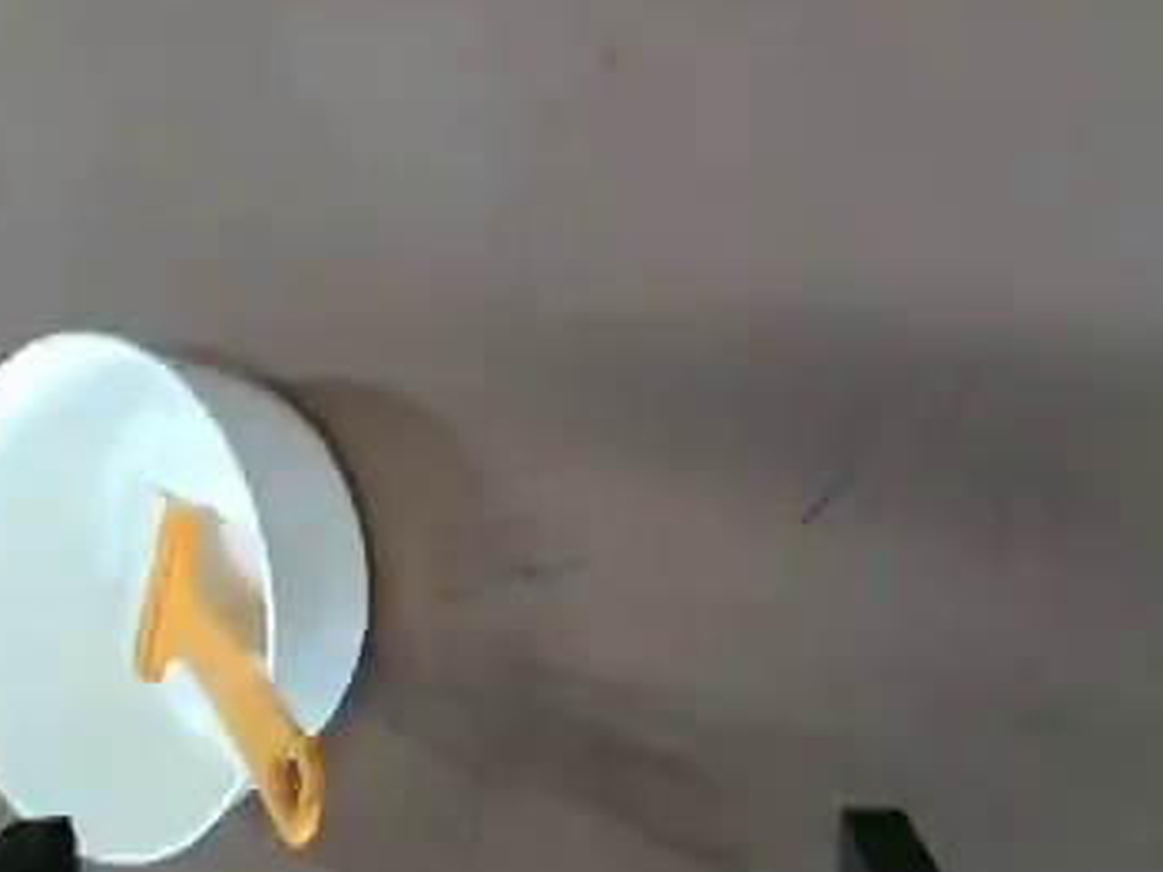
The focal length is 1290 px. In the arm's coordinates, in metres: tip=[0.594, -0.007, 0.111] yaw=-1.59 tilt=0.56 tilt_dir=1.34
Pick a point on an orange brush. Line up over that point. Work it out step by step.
Orange brush: at (223, 678)
Spot straight below the gripper: (793, 647)
Offset right in the picture ≈ -0.113 m
Offset up in the picture ≈ -0.011 m
Picture right, in the arm's axes = (cos(yaw), sin(yaw)) = (cos(-1.59), sin(-1.59)) = (-0.019, -1.000)
Picture up, in the arm's axes = (-sin(yaw), cos(yaw)) = (1.000, -0.019)
Move = offset right · picture right + offset up · picture up = -0.113 · (-0.019, -1.000) + (-0.011) · (1.000, -0.019) = (-0.009, 0.113) m
New position = tip + move = (0.594, -0.007) + (-0.009, 0.113) = (0.585, 0.106) m
Distance to move = √((-0.009)² + 0.113²) = 0.113 m
Lined up before the move (within 0.02 m)? 0.113 ≥ 0.02, so no
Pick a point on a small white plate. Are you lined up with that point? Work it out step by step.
Small white plate: at (127, 591)
Spot straight below the gripper: (793, 647)
Offset right in the picture ≈ -0.176 m
Offset up in the picture ≈ -0.002 m
Picture right, in the arm's axes = (cos(yaw), sin(yaw)) = (cos(-1.59), sin(-1.59)) = (-0.019, -1.000)
Picture up, in the arm's axes = (-sin(yaw), cos(yaw)) = (1.000, -0.019)
Move = offset right · picture right + offset up · picture up = -0.176 · (-0.019, -1.000) + (-0.002) · (1.000, -0.019) = (0.001, 0.176) m
New position = tip + move = (0.594, -0.007) + (0.001, 0.176) = (0.595, 0.169) m
Distance to move = √(0.001² + 0.176²) = 0.176 m
Lined up (within 0.02 m)? 0.176 ≥ 0.02, so no
